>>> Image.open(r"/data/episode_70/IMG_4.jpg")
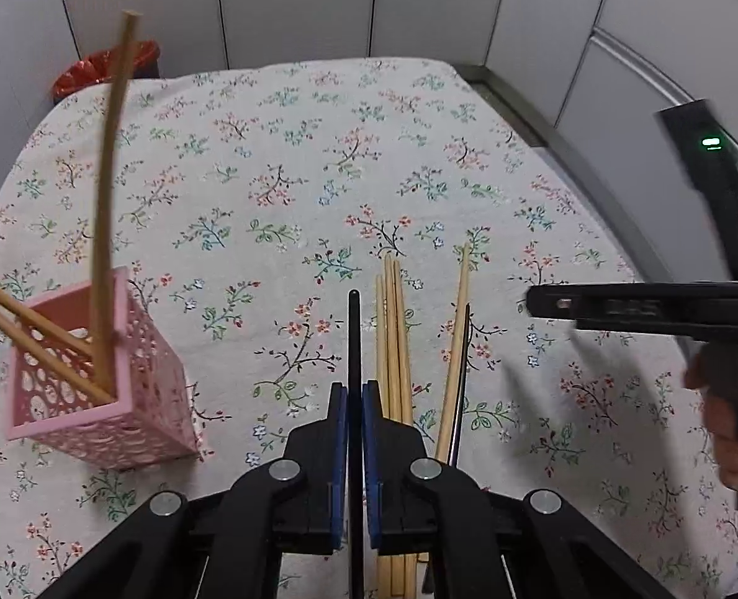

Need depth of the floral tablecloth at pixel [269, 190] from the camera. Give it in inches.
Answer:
Close to 13 inches.
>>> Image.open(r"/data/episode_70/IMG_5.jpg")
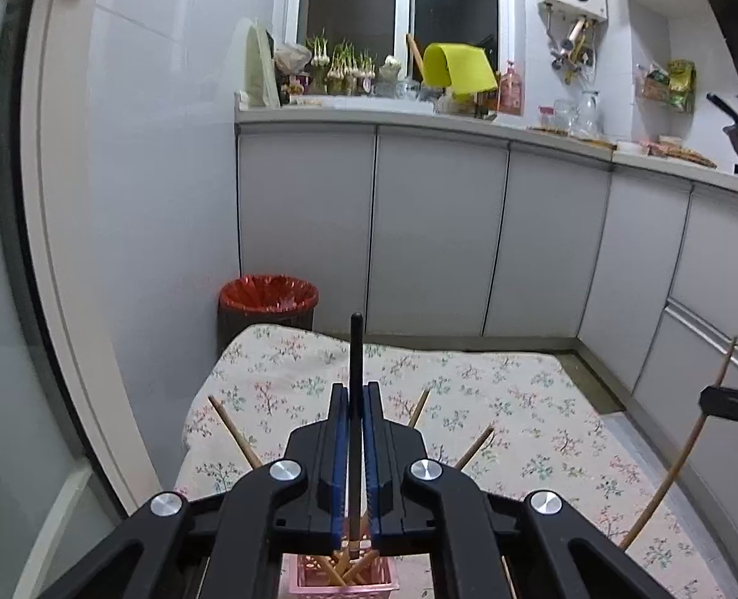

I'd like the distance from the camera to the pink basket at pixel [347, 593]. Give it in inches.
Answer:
It's 8 inches away.
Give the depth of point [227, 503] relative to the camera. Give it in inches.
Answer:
Roughly 3 inches.
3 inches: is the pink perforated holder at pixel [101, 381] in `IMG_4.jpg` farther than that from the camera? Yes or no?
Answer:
Yes.
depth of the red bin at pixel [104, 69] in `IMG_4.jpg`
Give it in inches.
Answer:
Estimated at 24 inches.
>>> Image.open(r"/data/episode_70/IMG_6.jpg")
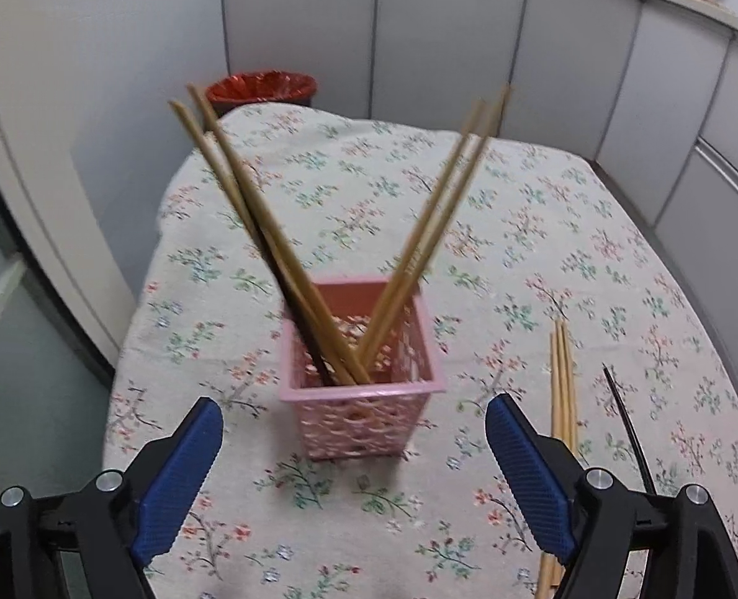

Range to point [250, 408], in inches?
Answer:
Its depth is about 10 inches.
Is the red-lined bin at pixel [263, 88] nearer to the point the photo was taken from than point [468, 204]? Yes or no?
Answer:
No.
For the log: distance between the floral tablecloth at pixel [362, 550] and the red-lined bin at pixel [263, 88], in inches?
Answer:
They're about 38 inches apart.
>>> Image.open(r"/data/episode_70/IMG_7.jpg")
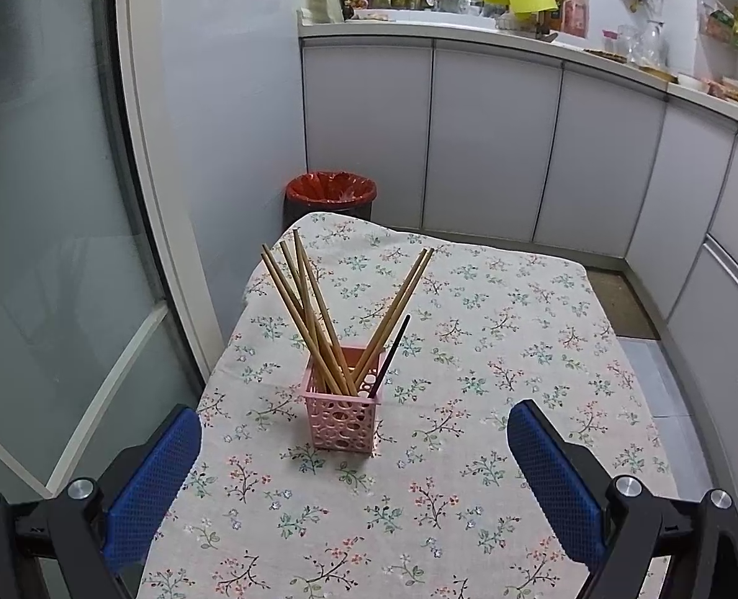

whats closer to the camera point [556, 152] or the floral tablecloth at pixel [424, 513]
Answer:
The floral tablecloth at pixel [424, 513].
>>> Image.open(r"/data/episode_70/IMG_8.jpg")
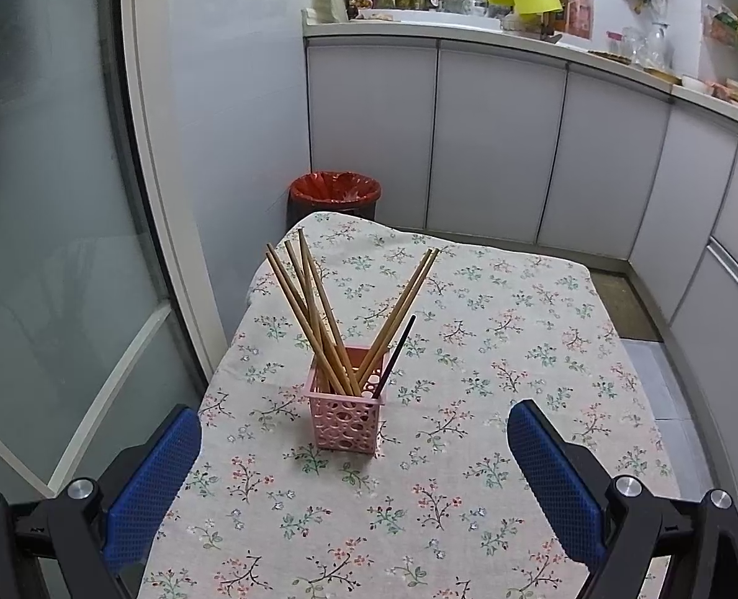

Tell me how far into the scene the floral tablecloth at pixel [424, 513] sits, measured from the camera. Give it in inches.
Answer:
Maybe 13 inches.
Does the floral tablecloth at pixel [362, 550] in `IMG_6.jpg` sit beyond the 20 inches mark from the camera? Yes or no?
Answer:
No.
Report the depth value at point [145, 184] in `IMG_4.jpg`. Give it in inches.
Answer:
That's 12 inches.
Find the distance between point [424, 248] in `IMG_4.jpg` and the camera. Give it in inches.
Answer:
It's roughly 12 inches from the lens.
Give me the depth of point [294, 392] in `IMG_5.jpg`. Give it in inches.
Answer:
I'd estimate 22 inches.
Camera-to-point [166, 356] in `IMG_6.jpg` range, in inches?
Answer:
Estimated at 11 inches.
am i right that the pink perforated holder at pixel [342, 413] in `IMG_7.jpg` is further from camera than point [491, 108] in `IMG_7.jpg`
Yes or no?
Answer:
No.
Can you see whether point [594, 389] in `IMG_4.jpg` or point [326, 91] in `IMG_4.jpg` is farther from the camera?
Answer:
The more distant is point [326, 91] in `IMG_4.jpg`.
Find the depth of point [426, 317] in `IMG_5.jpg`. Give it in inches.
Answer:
Its depth is about 48 inches.
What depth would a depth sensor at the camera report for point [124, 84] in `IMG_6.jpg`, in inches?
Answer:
The camera is 16 inches from point [124, 84] in `IMG_6.jpg`.
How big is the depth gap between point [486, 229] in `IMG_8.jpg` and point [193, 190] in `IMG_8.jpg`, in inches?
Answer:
Point [486, 229] in `IMG_8.jpg` is farther by 26 inches.
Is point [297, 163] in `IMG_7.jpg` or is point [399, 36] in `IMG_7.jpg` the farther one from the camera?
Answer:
Point [297, 163] in `IMG_7.jpg` is more distant.
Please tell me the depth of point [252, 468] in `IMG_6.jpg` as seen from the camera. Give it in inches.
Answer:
Its depth is about 9 inches.
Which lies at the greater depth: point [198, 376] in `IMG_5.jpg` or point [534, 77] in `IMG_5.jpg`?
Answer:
Point [534, 77] in `IMG_5.jpg`.
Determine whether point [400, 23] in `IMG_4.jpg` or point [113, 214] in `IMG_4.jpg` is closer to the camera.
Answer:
I'd say point [113, 214] in `IMG_4.jpg`.
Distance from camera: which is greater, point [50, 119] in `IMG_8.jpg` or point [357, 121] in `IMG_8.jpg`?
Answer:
Point [357, 121] in `IMG_8.jpg` is the farther one.
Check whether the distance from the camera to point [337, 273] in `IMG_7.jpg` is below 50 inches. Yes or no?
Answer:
Yes.
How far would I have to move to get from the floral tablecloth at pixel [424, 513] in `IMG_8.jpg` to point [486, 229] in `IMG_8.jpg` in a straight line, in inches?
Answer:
Best guess: 42 inches.
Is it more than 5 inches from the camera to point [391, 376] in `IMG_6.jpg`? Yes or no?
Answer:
Yes.
